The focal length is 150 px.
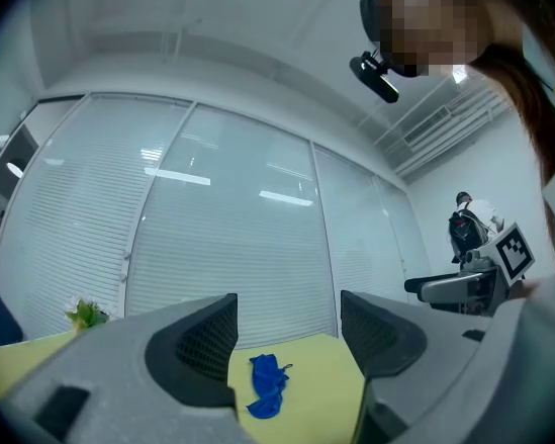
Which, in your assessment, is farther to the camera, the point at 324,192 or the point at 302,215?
the point at 324,192

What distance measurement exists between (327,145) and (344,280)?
131.9 cm

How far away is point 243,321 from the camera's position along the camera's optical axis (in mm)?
627

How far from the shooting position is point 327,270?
0.905 meters

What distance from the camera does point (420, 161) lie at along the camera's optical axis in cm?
181.6

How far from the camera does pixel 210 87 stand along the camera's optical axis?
3.529 feet

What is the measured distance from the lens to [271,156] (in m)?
1.060

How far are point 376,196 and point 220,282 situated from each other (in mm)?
1758

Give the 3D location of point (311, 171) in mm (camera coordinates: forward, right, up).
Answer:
(1192, 279, 416)

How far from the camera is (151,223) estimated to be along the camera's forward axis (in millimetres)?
599

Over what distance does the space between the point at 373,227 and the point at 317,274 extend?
836mm

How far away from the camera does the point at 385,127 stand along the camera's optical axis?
6.485 ft

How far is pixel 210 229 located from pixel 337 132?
1.889 meters

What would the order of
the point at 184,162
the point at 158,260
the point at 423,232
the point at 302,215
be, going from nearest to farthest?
the point at 158,260, the point at 184,162, the point at 302,215, the point at 423,232

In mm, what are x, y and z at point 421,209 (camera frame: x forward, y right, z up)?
(1960, 2414, 193)

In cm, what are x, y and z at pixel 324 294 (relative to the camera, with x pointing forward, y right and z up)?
(83.6, 27.2, -43.6)

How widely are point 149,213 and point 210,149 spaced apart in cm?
52.7

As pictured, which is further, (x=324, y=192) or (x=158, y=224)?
(x=324, y=192)

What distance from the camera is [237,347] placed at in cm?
56.2

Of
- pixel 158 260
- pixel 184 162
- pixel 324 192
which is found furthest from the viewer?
pixel 324 192

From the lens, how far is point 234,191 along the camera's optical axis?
0.839 meters

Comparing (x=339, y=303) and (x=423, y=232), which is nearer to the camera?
(x=339, y=303)

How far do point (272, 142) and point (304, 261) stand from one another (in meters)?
0.925
